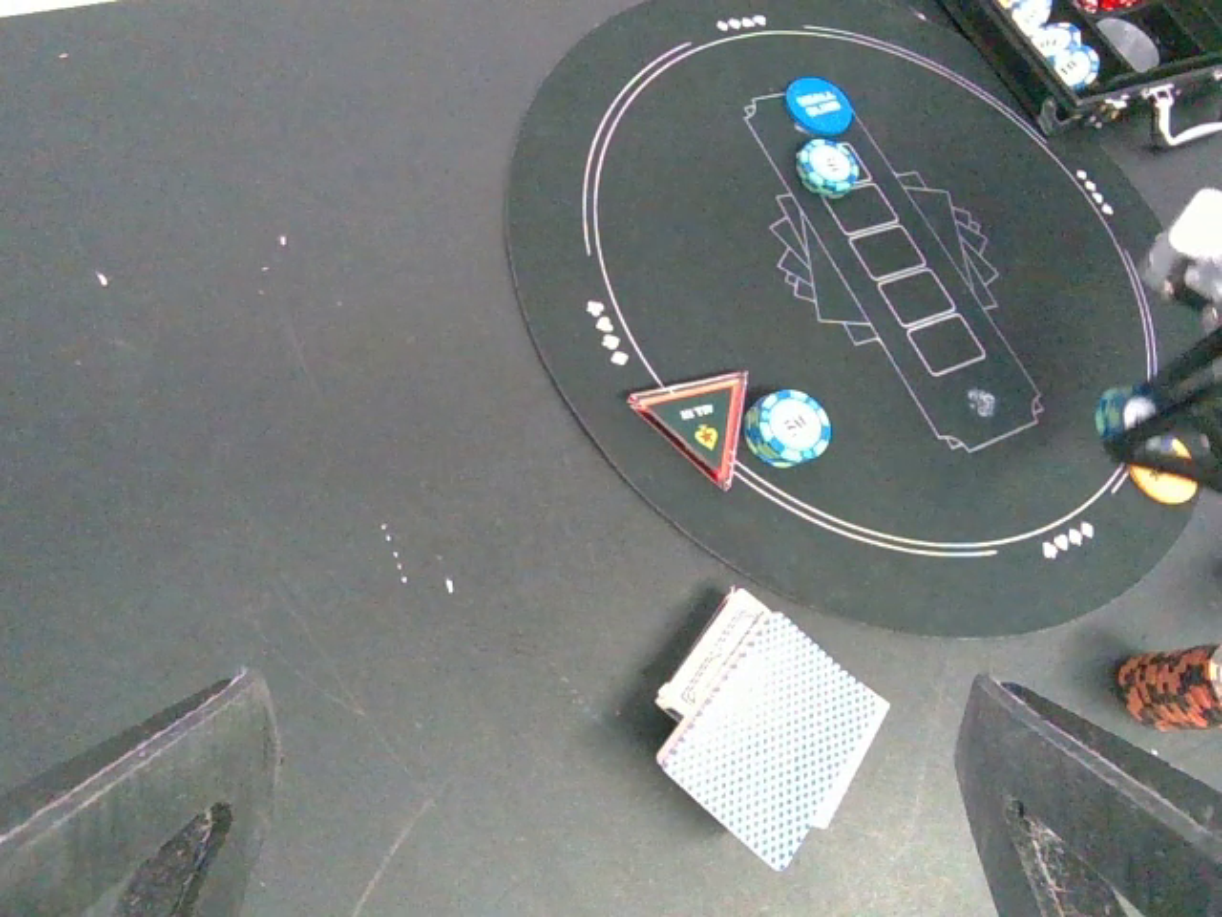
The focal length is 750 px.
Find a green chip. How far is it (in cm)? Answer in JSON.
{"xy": [827, 169], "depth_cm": 48.0}
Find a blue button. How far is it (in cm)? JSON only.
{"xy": [820, 104], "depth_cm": 51.1}
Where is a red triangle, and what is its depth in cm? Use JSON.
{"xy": [697, 421], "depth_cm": 39.8}
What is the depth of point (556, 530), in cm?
36.5
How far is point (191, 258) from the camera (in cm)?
37.5
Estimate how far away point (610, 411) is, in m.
0.39
